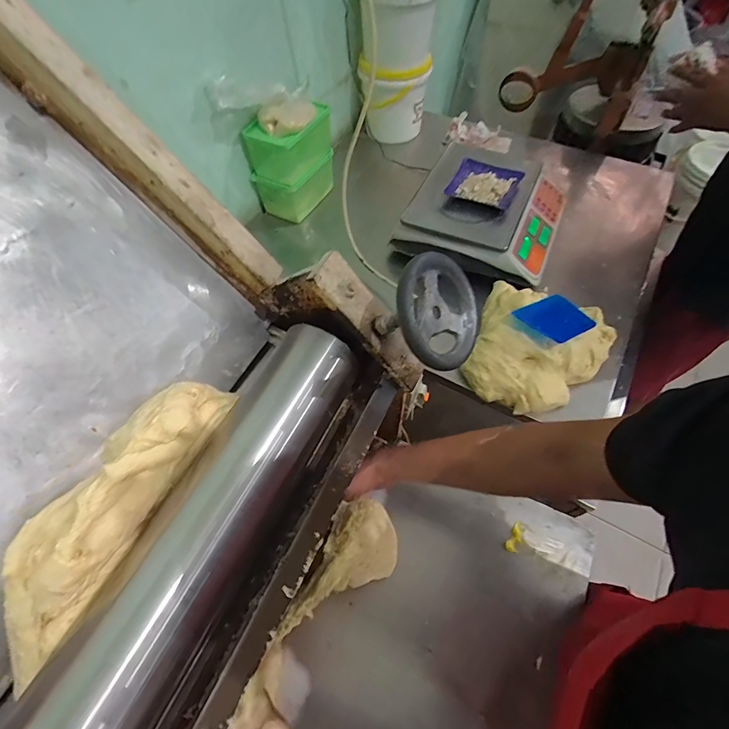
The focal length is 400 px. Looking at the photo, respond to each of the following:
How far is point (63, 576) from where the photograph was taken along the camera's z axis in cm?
34.0

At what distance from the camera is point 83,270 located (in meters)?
0.44

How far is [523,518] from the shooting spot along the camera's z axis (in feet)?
2.24

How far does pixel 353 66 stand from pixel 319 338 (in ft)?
2.83

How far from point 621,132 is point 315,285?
1.27 metres

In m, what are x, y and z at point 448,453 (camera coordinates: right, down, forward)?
(0.112, 0.118, 0.529)

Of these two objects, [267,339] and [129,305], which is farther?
[267,339]

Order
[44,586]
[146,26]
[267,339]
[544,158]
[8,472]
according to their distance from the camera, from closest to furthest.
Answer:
1. [44,586]
2. [8,472]
3. [267,339]
4. [146,26]
5. [544,158]

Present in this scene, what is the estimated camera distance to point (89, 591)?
37.6cm

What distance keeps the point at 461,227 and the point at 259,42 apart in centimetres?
57.8

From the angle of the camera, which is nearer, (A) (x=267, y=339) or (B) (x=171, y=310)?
(B) (x=171, y=310)

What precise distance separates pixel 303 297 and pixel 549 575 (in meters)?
0.58

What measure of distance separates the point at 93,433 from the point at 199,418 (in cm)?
11.2

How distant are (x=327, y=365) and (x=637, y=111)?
1314 mm

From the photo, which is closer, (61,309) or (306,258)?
(61,309)

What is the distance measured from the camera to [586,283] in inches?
43.01

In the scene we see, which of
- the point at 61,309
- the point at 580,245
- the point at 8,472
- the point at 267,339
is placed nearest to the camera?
the point at 8,472

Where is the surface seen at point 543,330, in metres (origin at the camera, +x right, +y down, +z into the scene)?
(0.303, -0.057, 0.672)

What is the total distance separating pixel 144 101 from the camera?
0.68 m

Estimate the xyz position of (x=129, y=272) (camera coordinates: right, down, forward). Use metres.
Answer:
(-0.279, -0.109, 0.471)

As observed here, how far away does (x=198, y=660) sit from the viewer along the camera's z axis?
42.2 centimetres

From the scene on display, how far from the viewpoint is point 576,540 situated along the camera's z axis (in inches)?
25.93

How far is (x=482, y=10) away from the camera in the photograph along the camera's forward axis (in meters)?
1.48
